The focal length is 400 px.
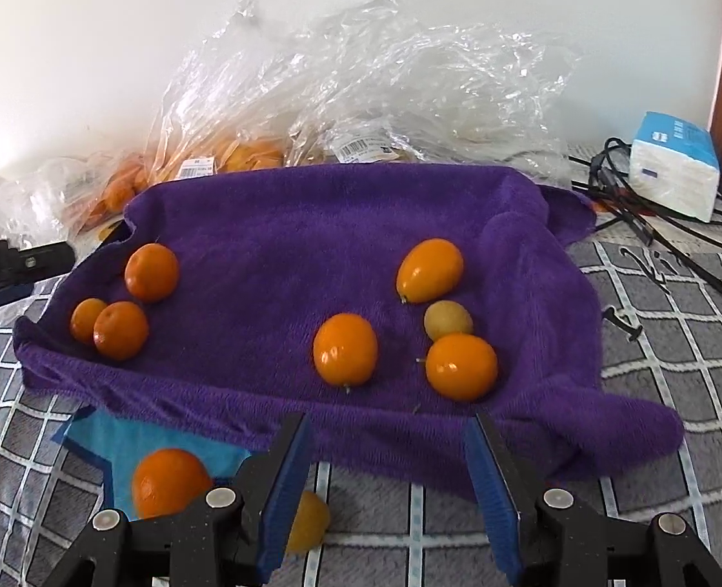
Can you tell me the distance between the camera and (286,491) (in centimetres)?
8.1

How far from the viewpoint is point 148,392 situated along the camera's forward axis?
173 mm

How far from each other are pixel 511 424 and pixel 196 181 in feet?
1.058

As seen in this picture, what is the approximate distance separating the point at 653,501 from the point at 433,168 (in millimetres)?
254

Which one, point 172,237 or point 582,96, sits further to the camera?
point 582,96

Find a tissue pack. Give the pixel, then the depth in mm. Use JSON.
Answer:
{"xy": [675, 166], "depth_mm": 252}

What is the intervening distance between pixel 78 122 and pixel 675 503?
2.424 ft

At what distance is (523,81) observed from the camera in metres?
0.301

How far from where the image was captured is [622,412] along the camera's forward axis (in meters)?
0.118

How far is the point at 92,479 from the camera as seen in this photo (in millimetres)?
173

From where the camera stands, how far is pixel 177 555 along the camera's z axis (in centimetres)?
5.5

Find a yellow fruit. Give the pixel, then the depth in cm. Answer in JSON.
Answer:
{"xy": [306, 521], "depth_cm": 13.7}

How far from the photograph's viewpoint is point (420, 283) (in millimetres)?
216

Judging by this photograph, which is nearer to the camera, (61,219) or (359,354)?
(359,354)

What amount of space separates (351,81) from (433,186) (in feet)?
0.526

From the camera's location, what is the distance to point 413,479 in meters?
0.154

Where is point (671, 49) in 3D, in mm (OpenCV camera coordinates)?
(356, -302, 295)

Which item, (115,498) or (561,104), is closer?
(115,498)

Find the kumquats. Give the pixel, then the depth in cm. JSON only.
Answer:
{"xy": [345, 350], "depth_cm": 18.2}

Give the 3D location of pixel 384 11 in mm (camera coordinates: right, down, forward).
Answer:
(18, -288, 331)
